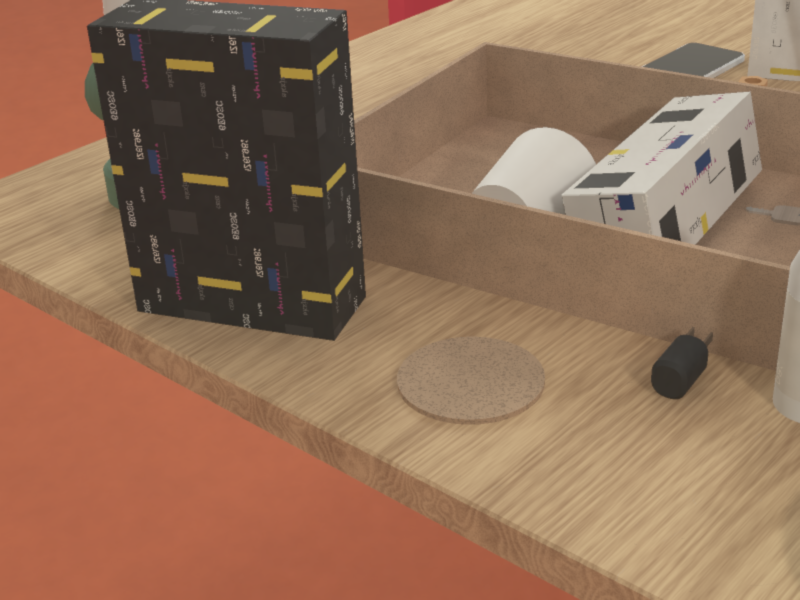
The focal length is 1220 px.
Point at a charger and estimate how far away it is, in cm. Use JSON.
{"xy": [680, 365], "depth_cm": 75.9}
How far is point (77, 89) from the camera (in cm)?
365.9
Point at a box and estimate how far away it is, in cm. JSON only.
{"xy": [674, 169], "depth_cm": 87.7}
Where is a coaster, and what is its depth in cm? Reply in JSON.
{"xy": [471, 380], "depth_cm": 79.5}
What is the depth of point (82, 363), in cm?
234.3
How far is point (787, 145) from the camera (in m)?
1.036
